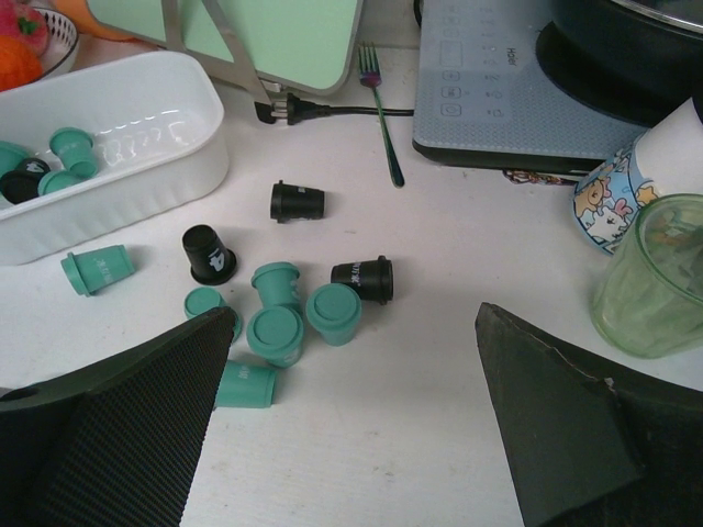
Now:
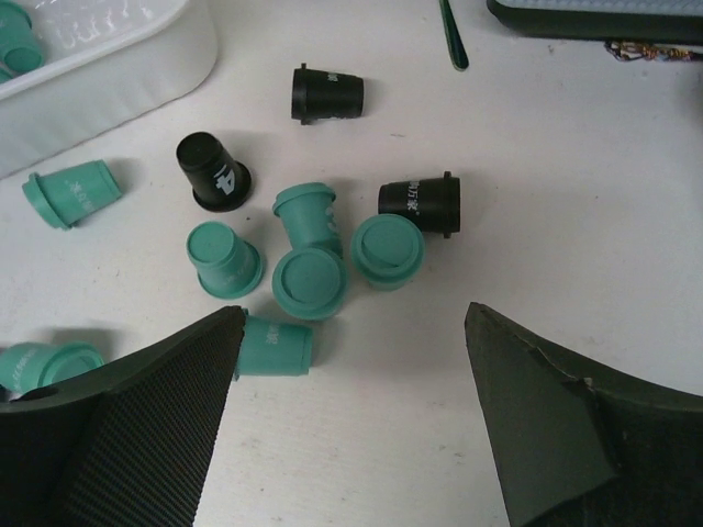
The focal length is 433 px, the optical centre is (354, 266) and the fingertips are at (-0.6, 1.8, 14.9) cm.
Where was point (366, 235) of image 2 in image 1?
[318, 297]
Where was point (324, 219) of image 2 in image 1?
[289, 288]
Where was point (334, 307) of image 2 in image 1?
[293, 349]
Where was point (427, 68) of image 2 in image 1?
[374, 186]
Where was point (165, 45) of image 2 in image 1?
[189, 164]
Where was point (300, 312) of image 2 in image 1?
[266, 351]
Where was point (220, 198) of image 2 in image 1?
[211, 274]
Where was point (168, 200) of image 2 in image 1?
[170, 276]
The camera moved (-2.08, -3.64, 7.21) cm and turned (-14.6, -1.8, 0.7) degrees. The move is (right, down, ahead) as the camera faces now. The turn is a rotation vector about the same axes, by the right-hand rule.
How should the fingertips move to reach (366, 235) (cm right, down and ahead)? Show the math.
Match in image 1: (318, 297)
Lens distortion: small
Corrected for the turn = (318, 297) rotated by (14.6, 1.8, -0.7) degrees = (331, 186)
Disparity in y = 186 - 235 = -49 px
Pixels from centre = 186 - 266 = -80 px
Depth = (focal length × move down - pixels from centre × move ahead) / disparity = (433 × (-3.64) - (-80) × 7.21) / (-49) = (-1576.12 - (-576.8)) / (-49) = -999.32 / (-49) = 20.4 cm
Right of the camera = (x - centre x) × depth / focal length = (366 - 354) × 20.4 / 433 = 0.6 cm
Down from the camera = (y - centre y) × depth / focal length = (235 - 266) × 20.4 / 433 = -1.5 cm
Offset = (right, down, depth) - fingertips = (0.6, -1.5, 20.4) - (-0.6, 1.8, 14.9) = (1.2, -3.3, 5.5) cm
Would closing now pinch that exact spot? no
